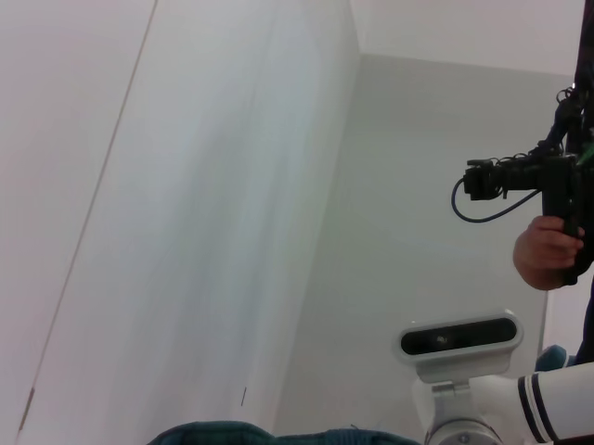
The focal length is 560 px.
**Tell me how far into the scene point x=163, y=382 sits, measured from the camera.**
I'd estimate 0.86 m.

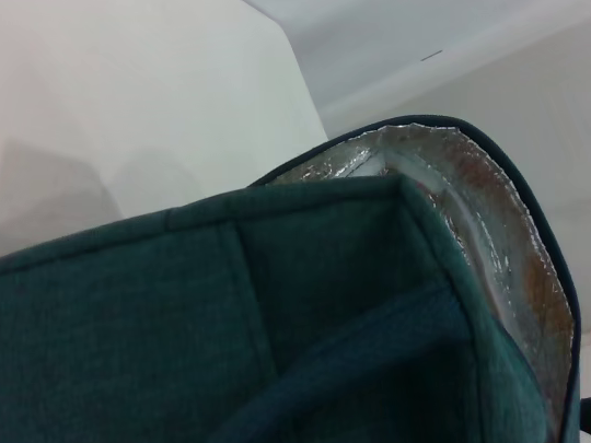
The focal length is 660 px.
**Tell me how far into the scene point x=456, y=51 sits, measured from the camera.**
I'd estimate 1.22 m.

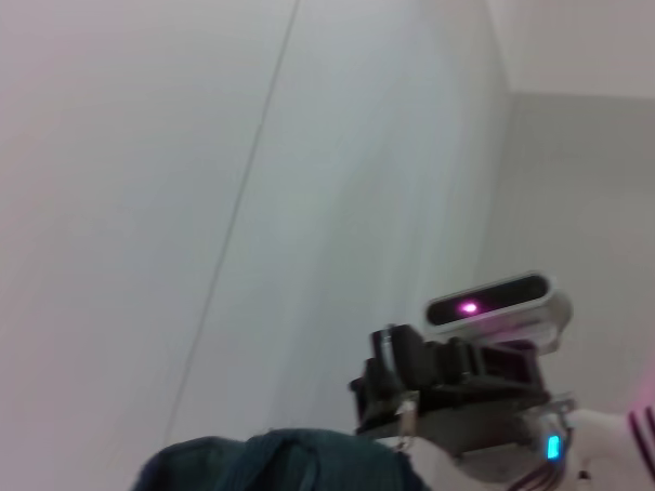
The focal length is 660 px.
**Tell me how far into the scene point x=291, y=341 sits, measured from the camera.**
I'd estimate 0.85 m.

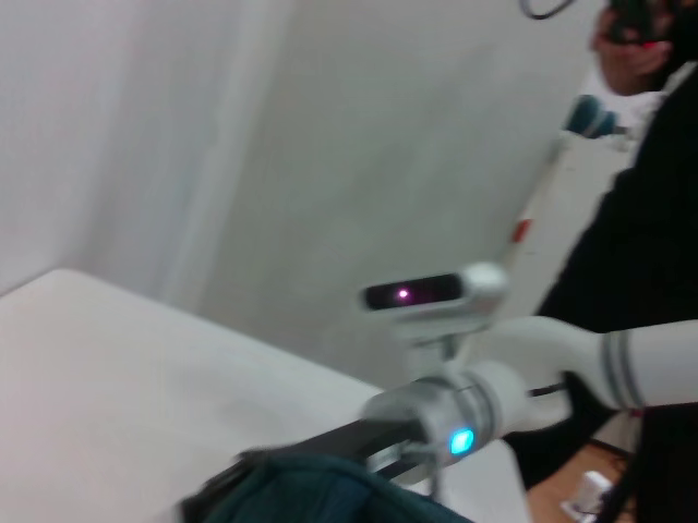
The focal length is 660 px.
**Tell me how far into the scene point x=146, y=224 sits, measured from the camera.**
I'd estimate 1.00 m.

